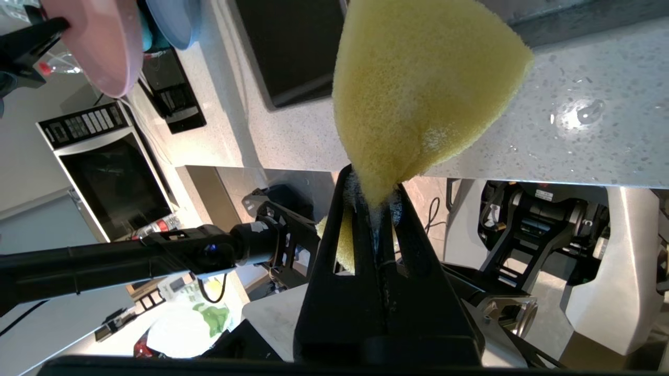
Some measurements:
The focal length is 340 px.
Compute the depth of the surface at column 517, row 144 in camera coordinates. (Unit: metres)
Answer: 0.268 m
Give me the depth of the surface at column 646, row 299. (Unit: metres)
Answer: 0.812 m
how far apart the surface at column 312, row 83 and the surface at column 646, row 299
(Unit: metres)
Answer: 0.954 m
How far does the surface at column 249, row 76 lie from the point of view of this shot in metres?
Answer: 0.544 m
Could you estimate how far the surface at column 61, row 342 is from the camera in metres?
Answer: 1.376 m
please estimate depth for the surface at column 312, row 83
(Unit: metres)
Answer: 0.577 m
